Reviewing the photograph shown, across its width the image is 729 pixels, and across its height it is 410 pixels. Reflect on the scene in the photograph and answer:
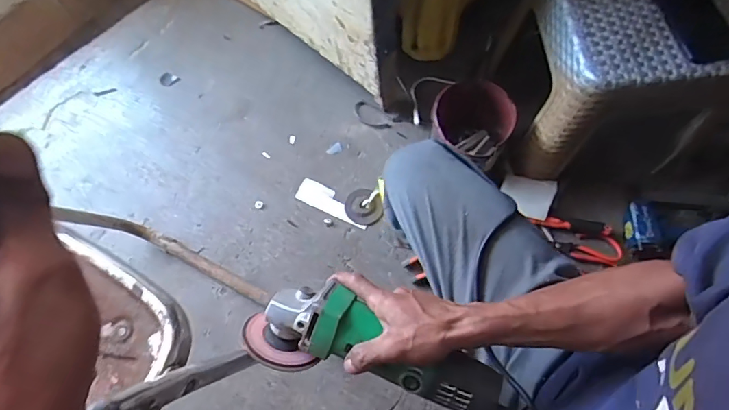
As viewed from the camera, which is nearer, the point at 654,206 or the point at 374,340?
the point at 374,340

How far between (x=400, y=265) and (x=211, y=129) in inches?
19.28

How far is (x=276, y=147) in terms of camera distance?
37.04 inches

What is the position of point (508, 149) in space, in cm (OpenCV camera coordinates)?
(27.3, -10.6, 86.7)

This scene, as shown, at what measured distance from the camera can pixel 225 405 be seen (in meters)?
0.750

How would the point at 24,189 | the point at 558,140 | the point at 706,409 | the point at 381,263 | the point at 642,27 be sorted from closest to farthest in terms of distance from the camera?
the point at 24,189 → the point at 706,409 → the point at 642,27 → the point at 558,140 → the point at 381,263

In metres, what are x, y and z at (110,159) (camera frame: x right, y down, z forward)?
(-0.522, -0.094, 0.942)

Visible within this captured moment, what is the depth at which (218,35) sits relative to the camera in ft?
3.479

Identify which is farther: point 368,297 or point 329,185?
point 329,185

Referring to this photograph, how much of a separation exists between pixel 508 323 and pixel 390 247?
43.1 centimetres

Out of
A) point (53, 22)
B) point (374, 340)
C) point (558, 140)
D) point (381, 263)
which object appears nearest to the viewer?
point (374, 340)

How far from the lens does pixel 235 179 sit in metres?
0.917

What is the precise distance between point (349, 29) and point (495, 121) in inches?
12.54

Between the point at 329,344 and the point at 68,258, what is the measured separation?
32.8 cm

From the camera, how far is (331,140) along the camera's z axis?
0.942m

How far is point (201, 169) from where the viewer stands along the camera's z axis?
0.930 m

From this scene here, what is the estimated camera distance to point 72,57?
1043mm

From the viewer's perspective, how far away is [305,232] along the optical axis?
86.8cm

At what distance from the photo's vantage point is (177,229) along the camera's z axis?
2.887ft

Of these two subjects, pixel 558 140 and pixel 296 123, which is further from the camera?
pixel 296 123

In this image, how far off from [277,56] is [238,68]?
0.304 feet

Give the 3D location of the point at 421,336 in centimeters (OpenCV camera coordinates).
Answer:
(5.4, 12.4, 43.3)

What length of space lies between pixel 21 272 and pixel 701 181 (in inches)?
42.01
